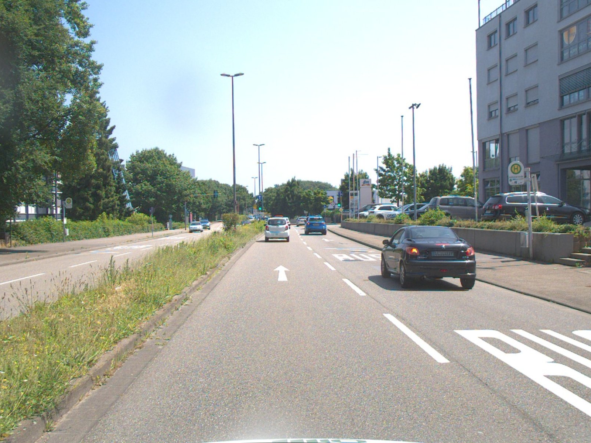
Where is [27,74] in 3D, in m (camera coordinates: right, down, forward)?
(-12.80, -6.70, 28.26)

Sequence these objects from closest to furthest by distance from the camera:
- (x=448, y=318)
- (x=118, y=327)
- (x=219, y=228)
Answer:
(x=118, y=327) → (x=448, y=318) → (x=219, y=228)

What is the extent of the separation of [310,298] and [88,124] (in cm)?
2358

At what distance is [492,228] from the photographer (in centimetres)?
2424

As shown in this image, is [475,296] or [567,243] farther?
[567,243]

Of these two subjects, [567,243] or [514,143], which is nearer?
[567,243]

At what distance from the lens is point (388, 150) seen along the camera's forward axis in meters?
77.2

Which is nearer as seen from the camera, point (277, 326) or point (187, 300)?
point (277, 326)

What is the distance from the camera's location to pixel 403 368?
6078 mm

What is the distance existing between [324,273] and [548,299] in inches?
263

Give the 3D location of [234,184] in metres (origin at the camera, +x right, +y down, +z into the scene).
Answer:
(-3.92, -2.24, 38.22)

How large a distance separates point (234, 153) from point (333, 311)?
2912 centimetres

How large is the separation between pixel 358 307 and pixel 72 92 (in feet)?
91.3

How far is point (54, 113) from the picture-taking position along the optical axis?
28348mm

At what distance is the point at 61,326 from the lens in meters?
6.42

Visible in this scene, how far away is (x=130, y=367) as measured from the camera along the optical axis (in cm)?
601

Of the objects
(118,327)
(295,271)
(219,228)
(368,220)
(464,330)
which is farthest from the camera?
(368,220)

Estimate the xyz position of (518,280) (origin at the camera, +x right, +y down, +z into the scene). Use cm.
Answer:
(540, 137, 1451)

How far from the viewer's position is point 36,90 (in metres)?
28.4

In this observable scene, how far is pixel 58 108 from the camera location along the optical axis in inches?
1129

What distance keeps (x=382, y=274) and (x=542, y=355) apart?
9995mm

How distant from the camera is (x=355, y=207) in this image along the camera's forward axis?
7086 centimetres

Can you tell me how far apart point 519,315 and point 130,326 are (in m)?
6.07
